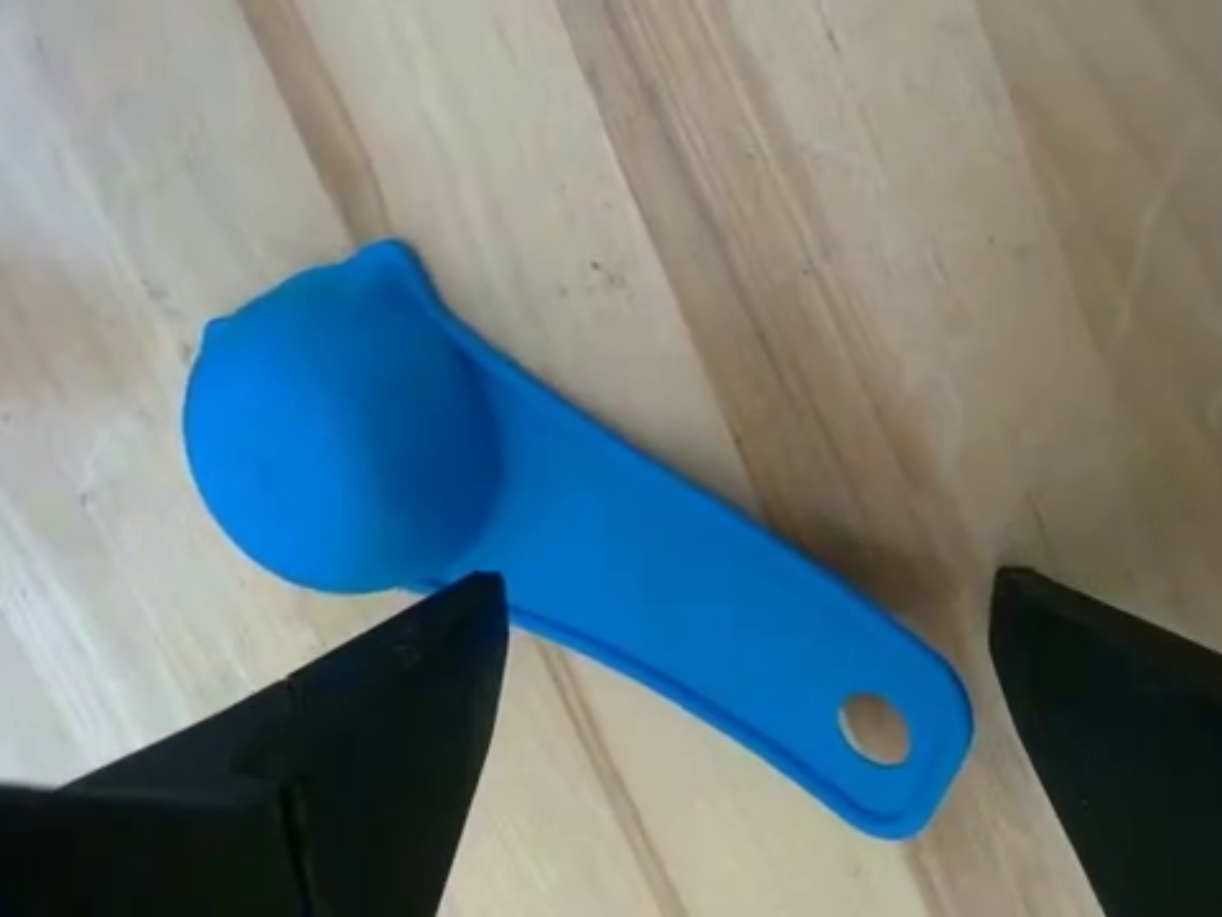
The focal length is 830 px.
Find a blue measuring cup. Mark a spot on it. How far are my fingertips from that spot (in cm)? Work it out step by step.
Where the fingertips would meet: pixel (766, 610), depth ≈ 11.0 cm
Blue measuring cup: pixel (556, 551), depth ≈ 11.4 cm
Forward = object depth − fingertip depth = 11.4 − 11.0 = 0.4 cm
Right of the fingertips ≈ -2.9 cm
Down from the fingertips ≈ -0.7 cm
Distance = √(forward² + right² + down²) = √(0.4² + (-2.9)² + (-0.7)²) = 3.0 cm
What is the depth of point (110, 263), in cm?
13.8
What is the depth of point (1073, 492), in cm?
9.2
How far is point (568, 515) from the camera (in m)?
0.112
